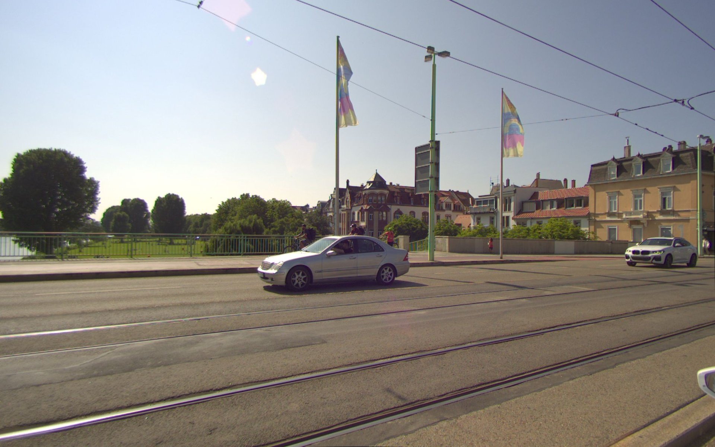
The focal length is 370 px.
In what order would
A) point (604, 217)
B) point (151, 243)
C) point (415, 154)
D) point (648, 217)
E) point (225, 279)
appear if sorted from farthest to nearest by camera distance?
1. point (604, 217)
2. point (648, 217)
3. point (415, 154)
4. point (151, 243)
5. point (225, 279)

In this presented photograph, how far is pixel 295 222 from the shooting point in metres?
67.1

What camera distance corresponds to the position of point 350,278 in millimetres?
10213

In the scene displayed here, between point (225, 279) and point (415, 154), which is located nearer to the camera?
point (225, 279)

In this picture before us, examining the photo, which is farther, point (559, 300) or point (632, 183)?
point (632, 183)

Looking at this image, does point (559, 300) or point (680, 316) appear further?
point (559, 300)

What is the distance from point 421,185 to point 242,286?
43.2ft

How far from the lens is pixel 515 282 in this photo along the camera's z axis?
10436mm

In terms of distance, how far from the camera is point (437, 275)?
12511 mm

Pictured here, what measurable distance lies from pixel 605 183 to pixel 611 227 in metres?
5.21

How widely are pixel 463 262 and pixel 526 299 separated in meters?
11.7

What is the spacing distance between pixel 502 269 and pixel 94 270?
1469cm

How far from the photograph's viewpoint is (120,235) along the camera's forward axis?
1628 cm

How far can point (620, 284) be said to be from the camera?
35.3 ft

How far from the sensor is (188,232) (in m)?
17.7

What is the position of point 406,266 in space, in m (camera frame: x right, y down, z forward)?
(1.41, 1.18, 11.11)

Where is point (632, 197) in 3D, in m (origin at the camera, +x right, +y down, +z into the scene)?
(32.50, -3.30, 43.80)

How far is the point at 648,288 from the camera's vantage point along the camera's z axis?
9876 millimetres

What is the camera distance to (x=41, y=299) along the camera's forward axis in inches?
286

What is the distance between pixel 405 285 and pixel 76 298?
23.8 feet

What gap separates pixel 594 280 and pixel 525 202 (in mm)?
50500

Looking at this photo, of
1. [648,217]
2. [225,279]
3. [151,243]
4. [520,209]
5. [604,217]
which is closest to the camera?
[225,279]

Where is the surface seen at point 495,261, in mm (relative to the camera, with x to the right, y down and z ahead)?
(7329, 1855, 19863)
